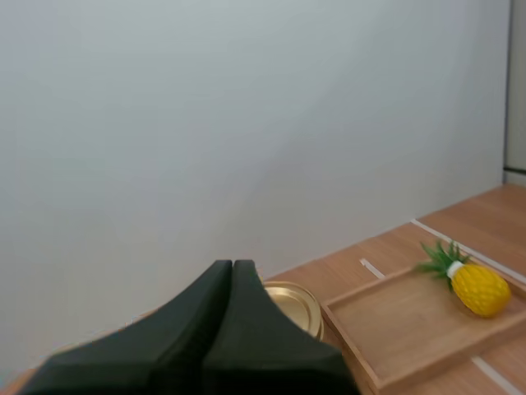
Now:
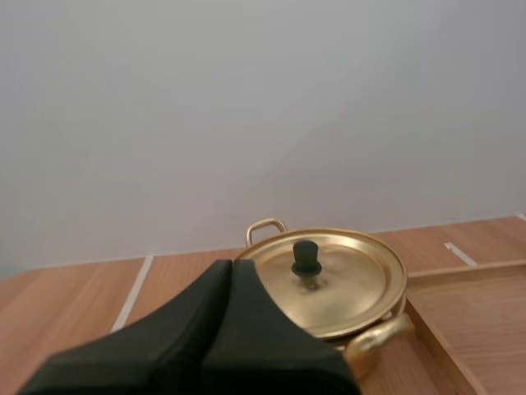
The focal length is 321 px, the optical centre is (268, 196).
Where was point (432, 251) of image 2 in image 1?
[351, 269]
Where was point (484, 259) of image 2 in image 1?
[388, 270]
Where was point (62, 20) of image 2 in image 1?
out of view
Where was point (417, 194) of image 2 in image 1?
[331, 230]
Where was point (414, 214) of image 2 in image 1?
[332, 245]
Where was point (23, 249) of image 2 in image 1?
out of view
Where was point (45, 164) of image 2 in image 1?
out of view
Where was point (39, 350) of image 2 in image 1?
out of view
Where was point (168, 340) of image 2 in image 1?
on the gripper
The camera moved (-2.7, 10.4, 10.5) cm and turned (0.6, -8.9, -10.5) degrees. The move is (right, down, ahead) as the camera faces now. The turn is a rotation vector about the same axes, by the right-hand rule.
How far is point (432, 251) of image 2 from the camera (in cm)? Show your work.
Same point in image 1: (351, 269)
Lens distortion: small
Corrected for the turn = (351, 269) rotated by (-0.6, 8.9, 10.5) degrees = (391, 296)
Parallax in y = 296 - 251 = 45 px
Pixels from centre = 296 - 196 = 100 px
Depth = (focal length * move down - pixels from centre * move ahead) / parallax = (321 * 10.4 - 100 * 10.5) / 45 = (3338.4 - 1050) / 45 = 2288.4 / 45 = 50.9 cm
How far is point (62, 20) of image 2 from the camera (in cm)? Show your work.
Same point in image 1: out of view, so can't triangulate
Depth by eye ≈ 38.7 cm
